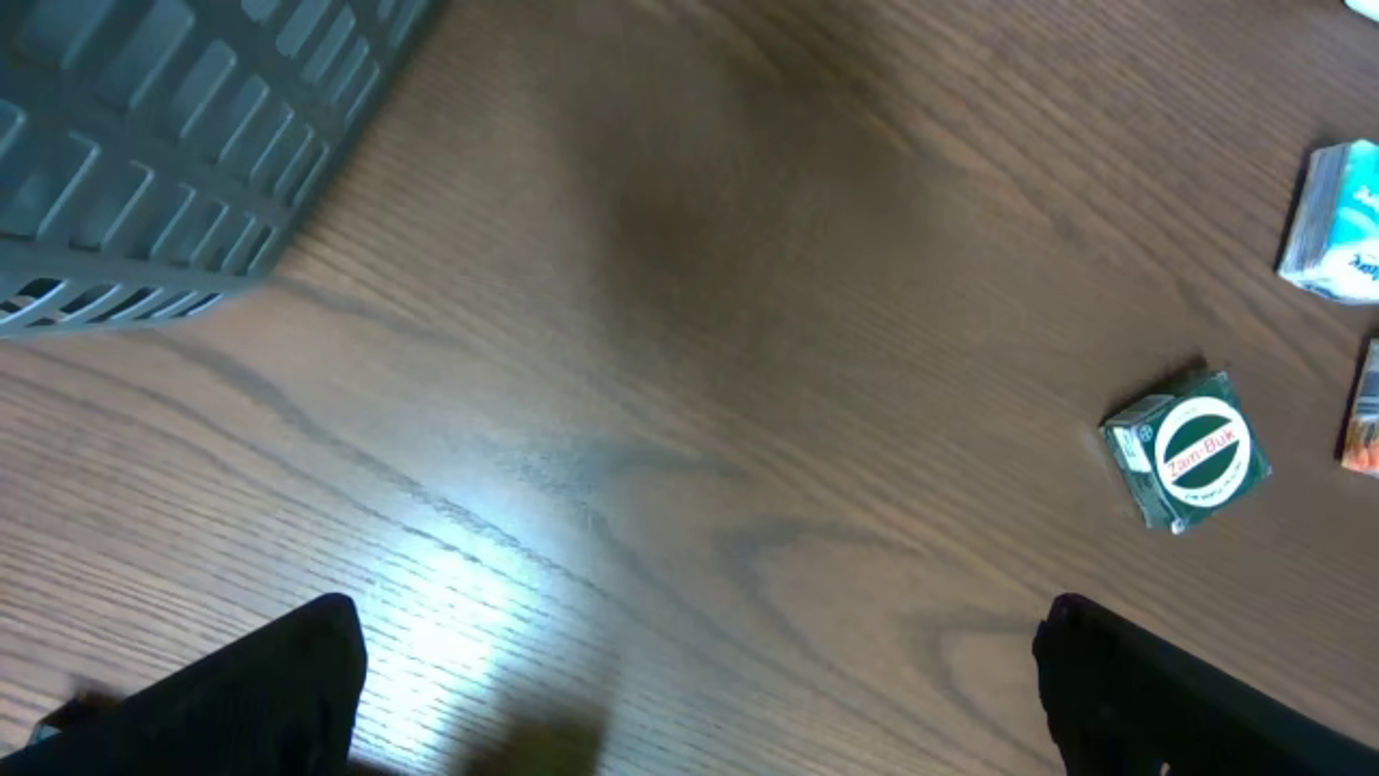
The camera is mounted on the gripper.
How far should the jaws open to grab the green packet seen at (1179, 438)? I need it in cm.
7 cm
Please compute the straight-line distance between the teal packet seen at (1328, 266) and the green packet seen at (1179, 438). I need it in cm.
12 cm
